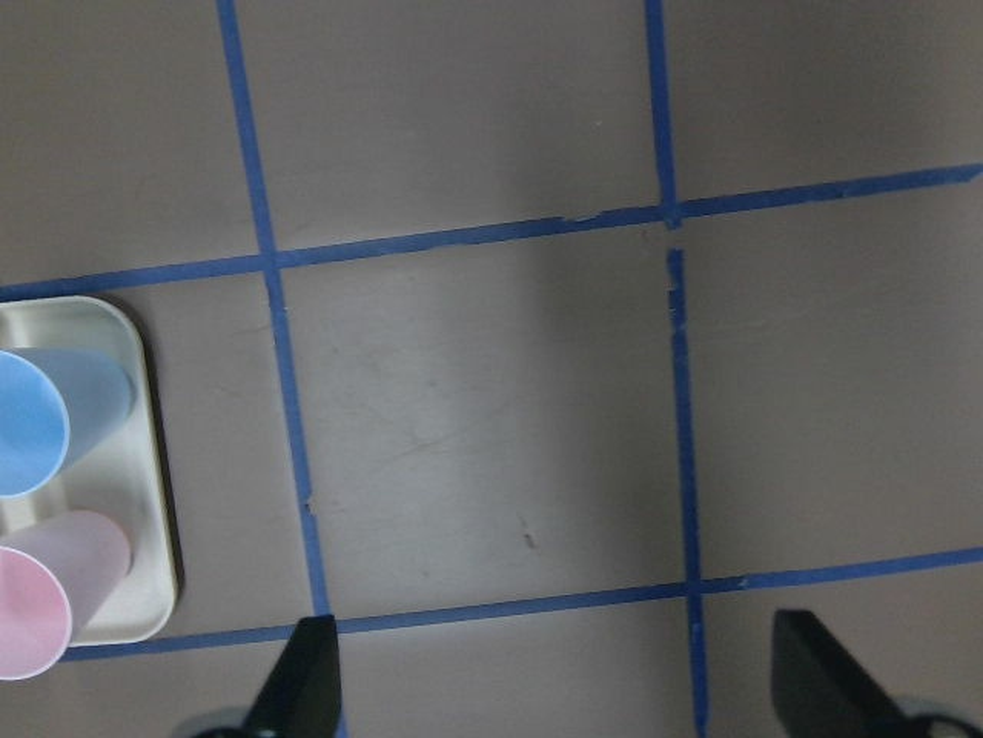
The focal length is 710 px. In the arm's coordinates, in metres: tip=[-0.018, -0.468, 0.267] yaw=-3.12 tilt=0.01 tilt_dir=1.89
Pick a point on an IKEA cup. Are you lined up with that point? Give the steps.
IKEA cup: pixel (66, 398)
Going straight down, the gripper lands at: (517, 406)
Gap right in the image ≈ -0.231 m
Gap up in the image ≈ 0.022 m
Image right, in the arm's axes = (cos(yaw), sin(yaw)) = (cos(-3.12), sin(-3.12)) = (-1.000, -0.022)
Image up, in the arm's axes = (-sin(yaw), cos(yaw)) = (0.022, -1.000)
Move = gap right · image right + gap up · image up = -0.231 · (-1.000, -0.022) + 0.022 · (0.022, -1.000) = (0.231, -0.017) m
New position = tip + move = (-0.018, -0.468) + (0.231, -0.017) = (0.213, -0.485) m
Distance to move = √(0.231² + (-0.017)²) = 0.232 m
Lined up (within 0.02 m)? 0.232 ≥ 0.02, so no
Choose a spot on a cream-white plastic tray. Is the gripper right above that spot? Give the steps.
Cream-white plastic tray: pixel (117, 480)
Going straight down, the gripper lands at: (517, 406)
Gap right in the image ≈ -0.253 m
Gap up in the image ≈ -0.043 m
Image right, in the arm's axes = (cos(yaw), sin(yaw)) = (cos(-3.12), sin(-3.12)) = (-1.000, -0.022)
Image up, in the arm's axes = (-sin(yaw), cos(yaw)) = (0.022, -1.000)
Move = gap right · image right + gap up · image up = -0.253 · (-1.000, -0.022) + (-0.043) · (0.022, -1.000) = (0.252, 0.049) m
New position = tip + move = (-0.018, -0.468) + (0.252, 0.049) = (0.234, -0.419) m
Distance to move = √(0.252² + 0.049²) = 0.257 m
Lined up (within 0.02 m)? 0.257 ≥ 0.02, so no
